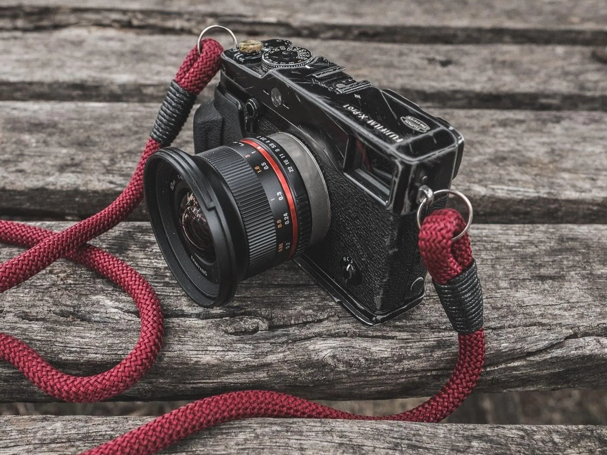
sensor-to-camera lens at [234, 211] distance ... 326 millimetres
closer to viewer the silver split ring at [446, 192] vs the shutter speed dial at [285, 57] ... The silver split ring
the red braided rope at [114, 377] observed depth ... 325 millimetres
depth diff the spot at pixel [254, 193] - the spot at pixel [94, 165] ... -93 millimetres
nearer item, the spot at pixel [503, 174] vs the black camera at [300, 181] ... The black camera at [300, 181]
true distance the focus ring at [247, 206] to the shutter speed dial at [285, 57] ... 73 millimetres
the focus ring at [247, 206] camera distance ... 334 millimetres
